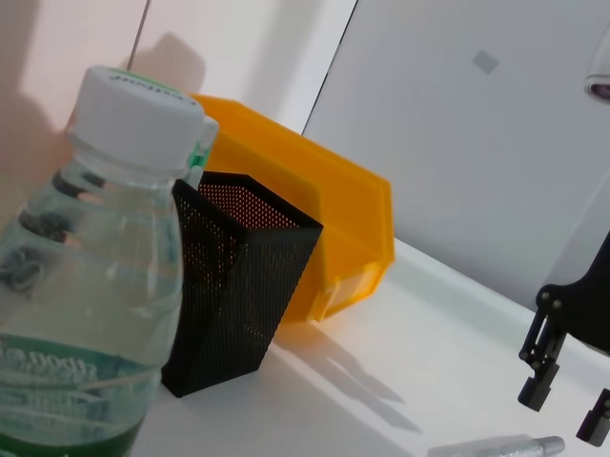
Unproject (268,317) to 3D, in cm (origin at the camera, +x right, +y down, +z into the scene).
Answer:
(-1.8, 5.3, 35.5)

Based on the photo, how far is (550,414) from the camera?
1.646 feet

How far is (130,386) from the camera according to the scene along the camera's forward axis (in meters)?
0.165

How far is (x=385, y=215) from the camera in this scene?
19.76 inches

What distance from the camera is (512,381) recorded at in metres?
0.533

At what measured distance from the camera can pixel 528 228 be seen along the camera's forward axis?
2.594 feet

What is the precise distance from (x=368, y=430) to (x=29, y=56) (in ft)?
1.138

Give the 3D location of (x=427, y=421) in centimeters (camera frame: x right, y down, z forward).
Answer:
(9.1, 13.4, 41.0)

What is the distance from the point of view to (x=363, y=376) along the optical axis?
43.2 centimetres

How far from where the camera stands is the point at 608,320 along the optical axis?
12.19 inches

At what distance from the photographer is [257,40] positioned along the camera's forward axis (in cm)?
66.1

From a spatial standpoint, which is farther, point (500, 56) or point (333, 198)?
point (500, 56)

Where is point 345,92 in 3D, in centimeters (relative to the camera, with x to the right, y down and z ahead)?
(7.0, -20.7, 87.0)

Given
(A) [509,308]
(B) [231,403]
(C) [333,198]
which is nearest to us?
(B) [231,403]

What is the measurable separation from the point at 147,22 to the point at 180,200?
9.78 inches

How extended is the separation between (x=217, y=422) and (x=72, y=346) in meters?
0.186

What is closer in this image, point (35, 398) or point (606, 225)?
point (35, 398)

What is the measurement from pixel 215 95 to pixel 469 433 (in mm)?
428

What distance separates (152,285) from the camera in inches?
6.37

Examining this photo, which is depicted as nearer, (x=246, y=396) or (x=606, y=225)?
(x=246, y=396)

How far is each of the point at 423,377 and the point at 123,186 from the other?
1.234ft

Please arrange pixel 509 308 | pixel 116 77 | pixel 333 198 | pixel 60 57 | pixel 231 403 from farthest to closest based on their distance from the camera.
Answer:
pixel 509 308, pixel 333 198, pixel 60 57, pixel 231 403, pixel 116 77

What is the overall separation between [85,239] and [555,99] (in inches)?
28.95
